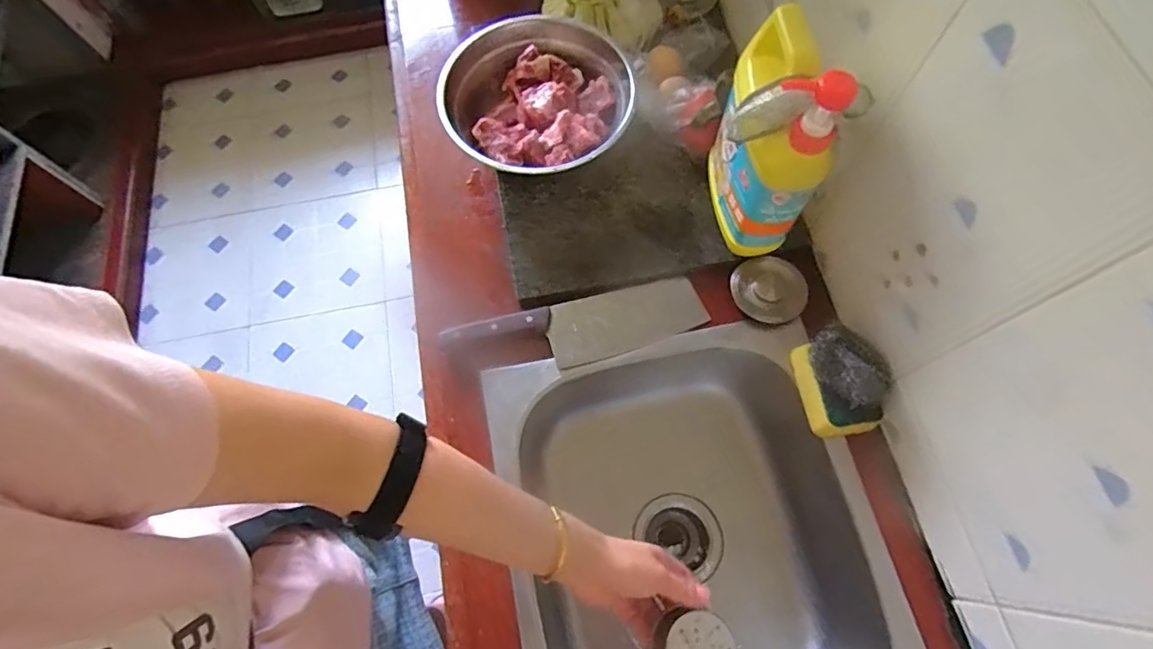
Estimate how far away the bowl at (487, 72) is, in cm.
67.1
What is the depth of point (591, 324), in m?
0.61
